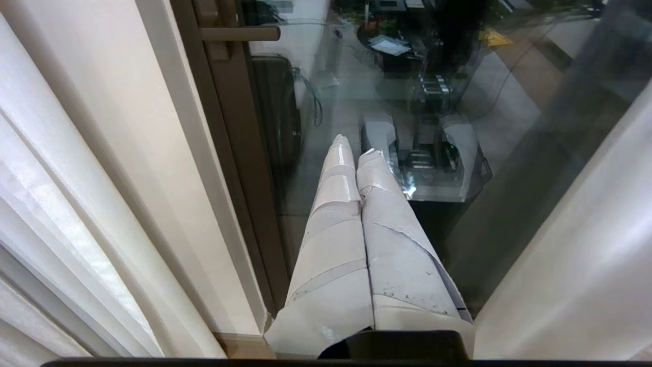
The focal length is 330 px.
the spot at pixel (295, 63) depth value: 59 cm.
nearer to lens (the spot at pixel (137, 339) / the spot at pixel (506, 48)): The spot at pixel (506, 48).
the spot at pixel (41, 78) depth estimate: 45 cm.
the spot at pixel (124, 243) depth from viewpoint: 61 cm.
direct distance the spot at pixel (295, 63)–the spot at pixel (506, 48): 38 cm.
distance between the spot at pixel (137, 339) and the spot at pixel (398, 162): 78 cm.
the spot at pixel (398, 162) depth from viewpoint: 75 cm.
